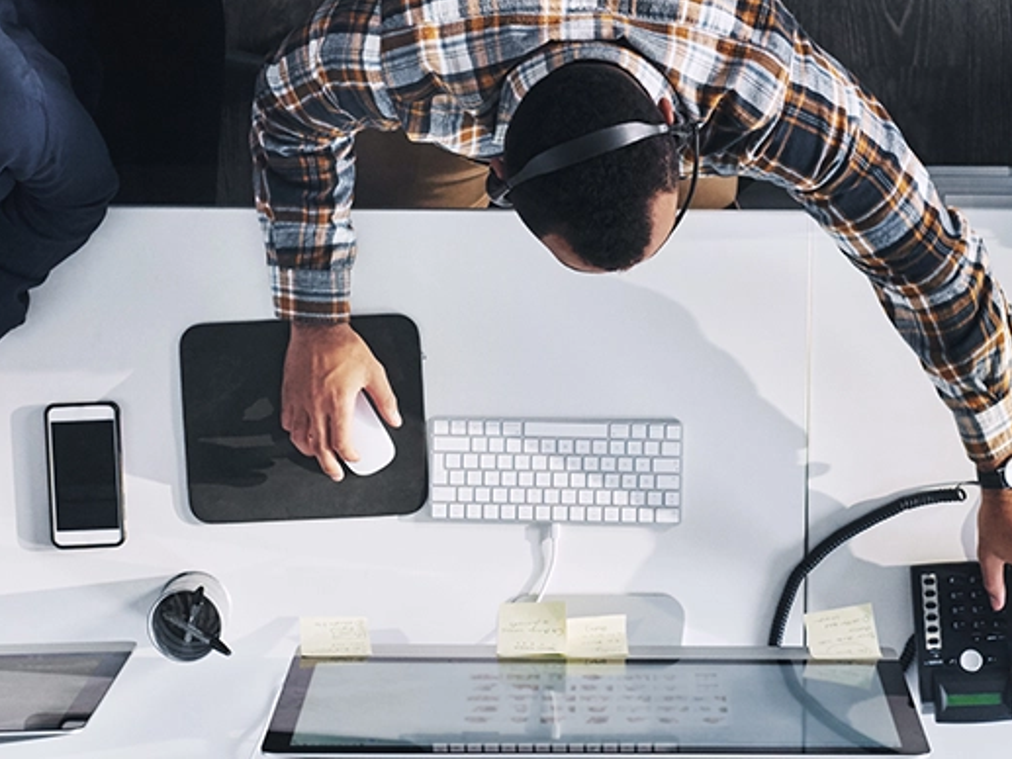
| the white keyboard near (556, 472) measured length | 0.26 m |
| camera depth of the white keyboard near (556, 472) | 1.72 m |
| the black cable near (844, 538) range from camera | 1.74 m |
